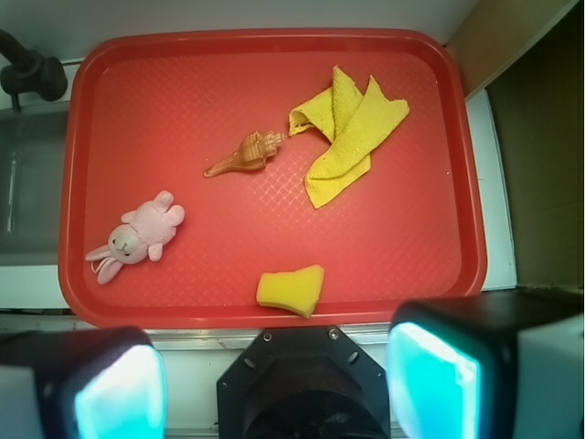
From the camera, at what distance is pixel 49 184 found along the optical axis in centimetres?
30.4

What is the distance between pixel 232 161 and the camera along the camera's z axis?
293 mm

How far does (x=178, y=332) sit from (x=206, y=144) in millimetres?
186

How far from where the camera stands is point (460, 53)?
0.309 m

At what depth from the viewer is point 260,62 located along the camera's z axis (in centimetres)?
31.9

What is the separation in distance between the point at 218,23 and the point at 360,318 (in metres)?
0.328

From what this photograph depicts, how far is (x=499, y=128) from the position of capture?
31.8 cm

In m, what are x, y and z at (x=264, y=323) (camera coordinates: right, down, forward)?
(-0.012, 0.089, 0.270)

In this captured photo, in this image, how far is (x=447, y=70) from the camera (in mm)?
314

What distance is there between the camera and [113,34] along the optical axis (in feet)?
0.997

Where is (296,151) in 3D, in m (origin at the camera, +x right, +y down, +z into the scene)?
(0.019, -0.074, 0.306)

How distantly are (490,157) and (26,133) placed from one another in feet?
1.686

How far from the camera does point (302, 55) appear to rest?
322 mm

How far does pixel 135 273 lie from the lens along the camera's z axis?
28.6 cm

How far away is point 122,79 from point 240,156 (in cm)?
16.3

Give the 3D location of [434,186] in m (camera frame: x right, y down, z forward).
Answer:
(0.162, -0.039, 0.306)

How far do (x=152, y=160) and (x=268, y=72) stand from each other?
6.02 inches

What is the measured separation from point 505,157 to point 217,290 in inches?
13.30
